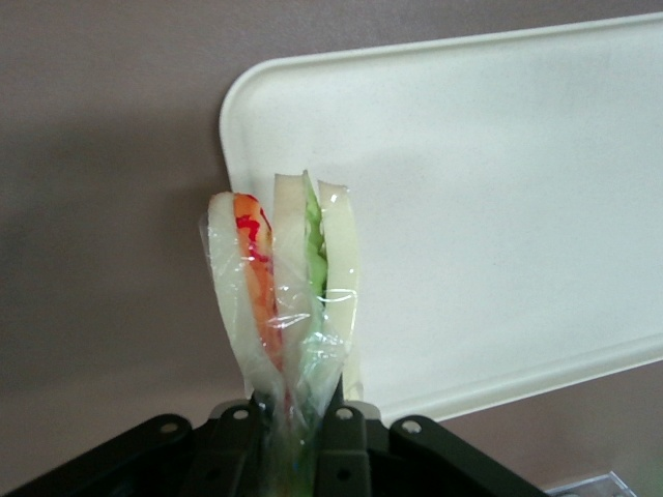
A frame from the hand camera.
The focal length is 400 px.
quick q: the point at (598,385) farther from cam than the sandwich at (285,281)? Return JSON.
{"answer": true}
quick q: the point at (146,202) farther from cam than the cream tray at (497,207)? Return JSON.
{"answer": false}
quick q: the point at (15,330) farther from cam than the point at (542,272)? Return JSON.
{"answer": false}
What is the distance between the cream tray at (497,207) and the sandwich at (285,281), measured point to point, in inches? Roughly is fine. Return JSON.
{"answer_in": 7}
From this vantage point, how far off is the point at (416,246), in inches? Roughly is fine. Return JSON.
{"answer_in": 10}
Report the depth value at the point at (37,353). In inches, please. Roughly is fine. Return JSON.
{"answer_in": 9}
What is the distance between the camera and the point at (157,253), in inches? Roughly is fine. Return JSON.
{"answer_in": 9}
